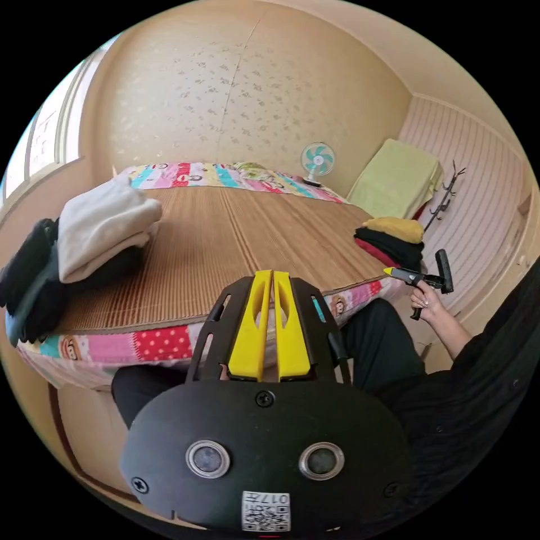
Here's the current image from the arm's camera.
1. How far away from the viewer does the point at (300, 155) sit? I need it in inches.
The distance from the camera to the point at (300, 155) is 64.0 in.
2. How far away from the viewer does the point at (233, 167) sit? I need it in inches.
The distance from the camera to the point at (233, 167) is 55.0 in.
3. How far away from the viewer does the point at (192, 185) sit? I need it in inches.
The distance from the camera to the point at (192, 185) is 32.9 in.
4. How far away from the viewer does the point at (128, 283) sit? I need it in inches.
The distance from the camera to the point at (128, 283) is 12.3 in.
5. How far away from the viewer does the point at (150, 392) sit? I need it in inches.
The distance from the camera to the point at (150, 392) is 7.6 in.
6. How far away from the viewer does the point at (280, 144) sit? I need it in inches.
The distance from the camera to the point at (280, 144) is 57.9 in.
